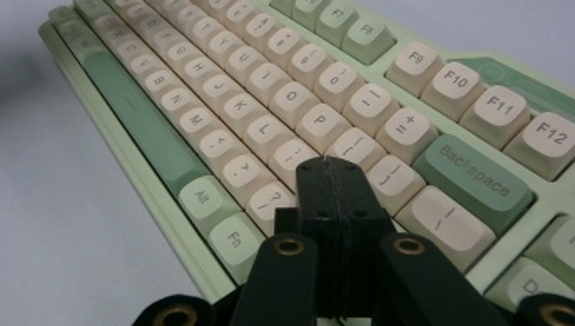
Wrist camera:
### If you stretched a string from point (315, 27) straight to point (368, 79), how long would it be?
Looks like 0.044 m.

### If you stretched a string from point (513, 24) straight to point (288, 30), how long would it be?
Looks like 0.129 m.

### If you stretched a string from point (239, 208) straight to point (455, 129), how long would it be?
Looks like 0.087 m.

### is point (315, 27) behind point (455, 129) depth-wise
(yes/no)
Yes.

### Compare the depth of point (239, 208) and point (513, 24); which is closer to the camera?
The closer one is point (239, 208).

### So how far away from us is point (368, 79) in this picture?
Somewhere near 0.160 m.

